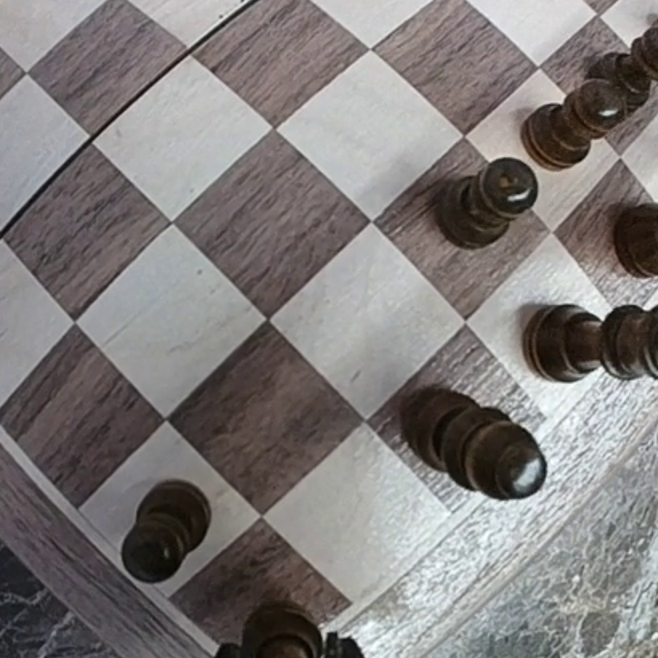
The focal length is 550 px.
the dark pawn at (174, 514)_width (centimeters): 1.2
